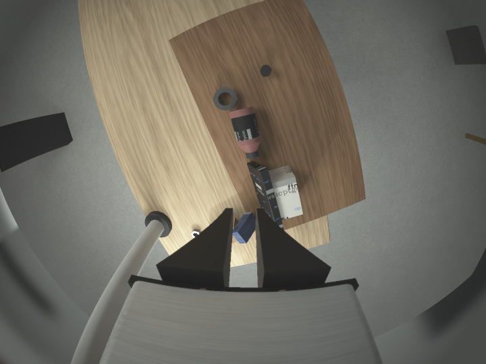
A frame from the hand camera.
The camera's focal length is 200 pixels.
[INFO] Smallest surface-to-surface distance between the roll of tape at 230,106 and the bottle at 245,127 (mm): 6
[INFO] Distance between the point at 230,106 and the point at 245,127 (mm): 68
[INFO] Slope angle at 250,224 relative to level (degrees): 58
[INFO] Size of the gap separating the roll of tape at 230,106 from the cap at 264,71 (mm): 75
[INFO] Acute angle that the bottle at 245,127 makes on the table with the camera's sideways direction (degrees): 76
